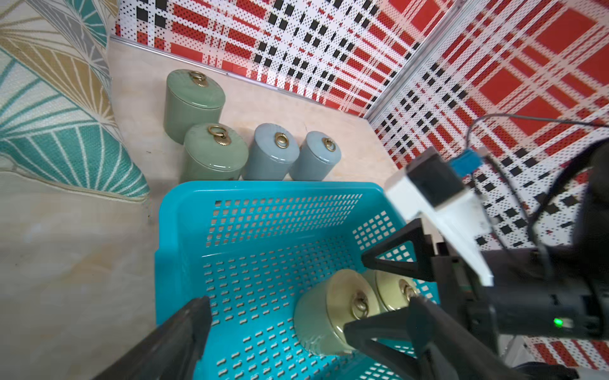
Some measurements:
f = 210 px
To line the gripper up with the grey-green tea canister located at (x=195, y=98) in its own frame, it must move fifty-six millimetres up.
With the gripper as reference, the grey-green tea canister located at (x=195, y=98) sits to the left.
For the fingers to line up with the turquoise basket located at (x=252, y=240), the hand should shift eighty millimetres left.
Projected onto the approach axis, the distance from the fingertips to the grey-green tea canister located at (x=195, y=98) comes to two hundred sixty-nine millimetres.
